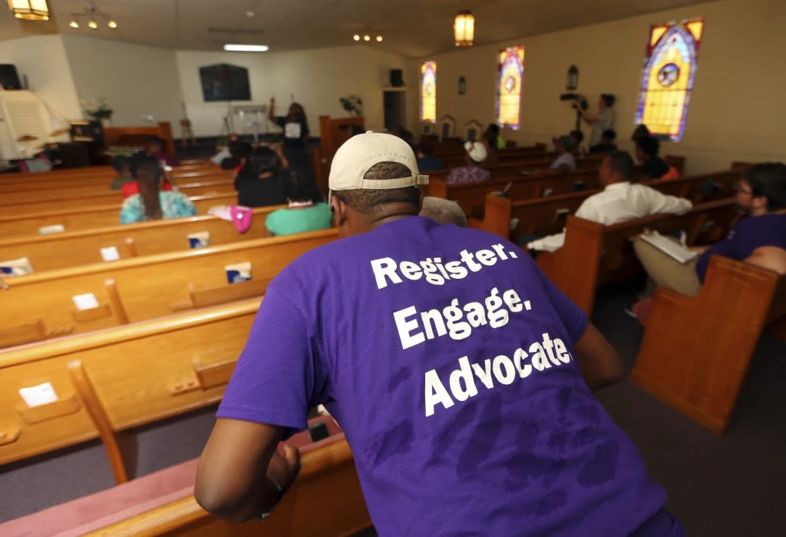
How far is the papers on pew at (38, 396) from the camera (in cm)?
138.4
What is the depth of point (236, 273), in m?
2.307
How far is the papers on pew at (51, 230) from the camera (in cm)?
297.5
